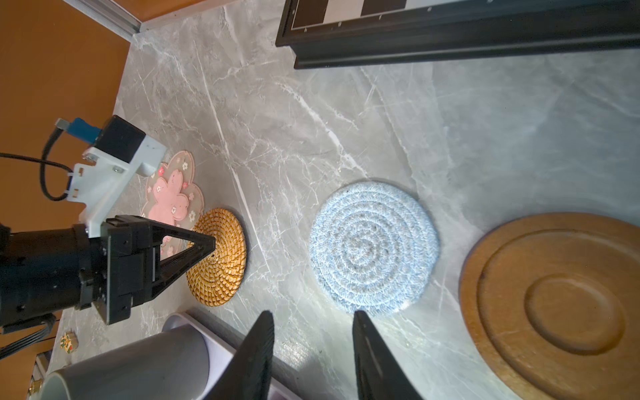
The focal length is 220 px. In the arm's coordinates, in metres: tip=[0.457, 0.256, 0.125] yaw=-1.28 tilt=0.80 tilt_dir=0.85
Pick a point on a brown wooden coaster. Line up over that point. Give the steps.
Brown wooden coaster: at (561, 304)
Going straight down, the gripper lands at: (370, 281)
Gap right in the picture: about 0.111 m
Gap up in the picture: about -0.004 m
Picture right, in the arm's axes = (cos(yaw), sin(yaw)) = (cos(-1.28), sin(-1.28)) = (0.287, -0.958)
Picture up, in the arm's axes = (-sin(yaw), cos(yaw)) = (0.958, 0.287)
Move = gap right * picture right + gap up * picture up = 0.111 * (0.287, -0.958) + (-0.004) * (0.958, 0.287) = (0.028, -0.107) m
Target = tip + move = (0.457, 0.256) + (0.028, -0.107) = (0.485, 0.149) m
Length of the move = sqrt(0.028^2 + (-0.107)^2) = 0.111 m
Lined up already (within 0.02 m)? 0.111 >= 0.02, so no
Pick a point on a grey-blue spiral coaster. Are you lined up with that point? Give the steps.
Grey-blue spiral coaster: at (374, 249)
Going straight down, the gripper lands at: (370, 281)
Gap right in the picture: about 0.004 m
Gap up in the picture: about 0.025 m
Picture right, in the arm's axes = (cos(yaw), sin(yaw)) = (cos(-1.28), sin(-1.28)) = (0.287, -0.958)
Picture up, in the arm's axes = (-sin(yaw), cos(yaw)) = (0.958, 0.287)
Move = gap right * picture right + gap up * picture up = 0.004 * (0.287, -0.958) + 0.025 * (0.958, 0.287) = (0.025, 0.003) m
Target = tip + move = (0.457, 0.256) + (0.025, 0.003) = (0.482, 0.259) m
Length of the move = sqrt(0.025^2 + 0.003^2) = 0.025 m
Lined up (within 0.02 m)? 0.025 >= 0.02, so no
